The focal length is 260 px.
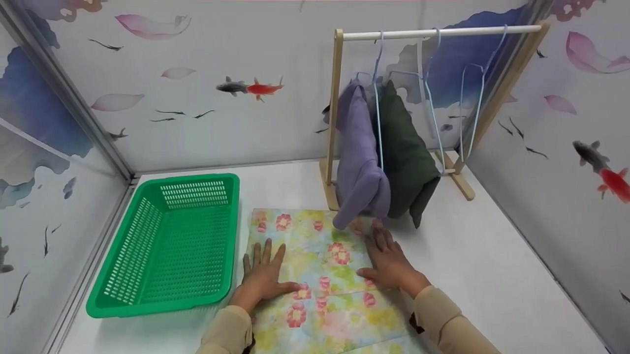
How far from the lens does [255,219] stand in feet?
2.385

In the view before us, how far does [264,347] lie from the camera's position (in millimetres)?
526

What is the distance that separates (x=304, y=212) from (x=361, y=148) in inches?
10.10

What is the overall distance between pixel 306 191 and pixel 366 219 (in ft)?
0.695

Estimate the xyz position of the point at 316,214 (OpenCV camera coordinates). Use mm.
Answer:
(18, 108, 741)

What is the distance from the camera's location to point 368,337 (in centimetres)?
53.1

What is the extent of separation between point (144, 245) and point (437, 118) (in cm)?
96.6

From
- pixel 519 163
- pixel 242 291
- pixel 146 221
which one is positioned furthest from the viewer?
pixel 519 163

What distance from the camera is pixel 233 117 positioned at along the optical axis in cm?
81.8

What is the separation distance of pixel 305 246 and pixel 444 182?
19.98 inches

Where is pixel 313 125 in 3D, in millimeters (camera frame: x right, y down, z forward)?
(10, -166, 859)

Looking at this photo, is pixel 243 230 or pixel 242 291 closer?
pixel 242 291

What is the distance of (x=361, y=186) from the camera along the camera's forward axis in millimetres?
556

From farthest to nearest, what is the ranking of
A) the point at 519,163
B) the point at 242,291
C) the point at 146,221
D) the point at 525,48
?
the point at 519,163
the point at 146,221
the point at 525,48
the point at 242,291

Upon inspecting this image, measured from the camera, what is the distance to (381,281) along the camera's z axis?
57.7cm

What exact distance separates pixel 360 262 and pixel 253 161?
0.518m

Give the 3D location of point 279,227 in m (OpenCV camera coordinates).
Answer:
(-0.086, 0.142, 0.720)

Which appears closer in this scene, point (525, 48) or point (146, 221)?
point (525, 48)

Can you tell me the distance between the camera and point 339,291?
59.9 cm

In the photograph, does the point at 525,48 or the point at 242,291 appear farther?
the point at 525,48

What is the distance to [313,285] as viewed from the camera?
2.000ft

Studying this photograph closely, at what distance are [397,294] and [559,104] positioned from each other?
0.621 meters

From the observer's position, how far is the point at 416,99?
843 millimetres
